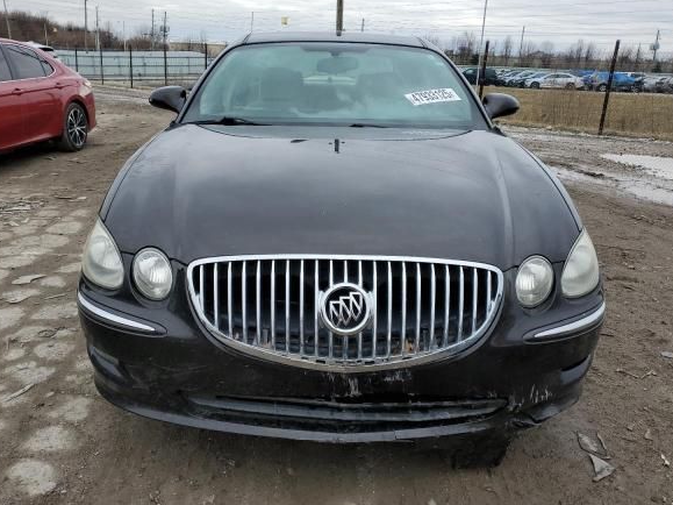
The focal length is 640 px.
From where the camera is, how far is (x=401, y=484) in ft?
7.58

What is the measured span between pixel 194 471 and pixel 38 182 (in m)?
5.61

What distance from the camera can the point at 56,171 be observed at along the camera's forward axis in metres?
7.51

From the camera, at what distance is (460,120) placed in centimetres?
343

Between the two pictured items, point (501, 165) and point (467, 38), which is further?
point (467, 38)

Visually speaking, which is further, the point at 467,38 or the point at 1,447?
the point at 467,38

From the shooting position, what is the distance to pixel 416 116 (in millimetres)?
3401

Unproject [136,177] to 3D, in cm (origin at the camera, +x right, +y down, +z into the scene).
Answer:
(-78, -29, 247)

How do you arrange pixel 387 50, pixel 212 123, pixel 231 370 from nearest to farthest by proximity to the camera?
pixel 231 370 → pixel 212 123 → pixel 387 50

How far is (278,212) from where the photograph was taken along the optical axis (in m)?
2.13

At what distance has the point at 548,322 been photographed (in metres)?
2.07

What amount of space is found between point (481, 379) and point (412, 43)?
107 inches

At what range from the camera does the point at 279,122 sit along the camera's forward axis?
3291mm

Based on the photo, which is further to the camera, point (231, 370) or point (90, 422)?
point (90, 422)

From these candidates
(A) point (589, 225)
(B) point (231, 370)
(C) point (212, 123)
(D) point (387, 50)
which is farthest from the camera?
(A) point (589, 225)

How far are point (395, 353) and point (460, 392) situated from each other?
262 mm

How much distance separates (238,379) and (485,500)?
0.99 meters

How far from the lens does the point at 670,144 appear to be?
481 inches

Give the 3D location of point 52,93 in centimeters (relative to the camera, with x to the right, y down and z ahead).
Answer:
(-358, -200, 804)

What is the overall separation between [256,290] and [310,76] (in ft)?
6.61

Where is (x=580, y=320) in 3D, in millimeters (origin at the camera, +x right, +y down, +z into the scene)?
(815, 227, 2122)

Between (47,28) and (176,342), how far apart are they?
84115 mm

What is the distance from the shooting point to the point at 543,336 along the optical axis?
6.69ft
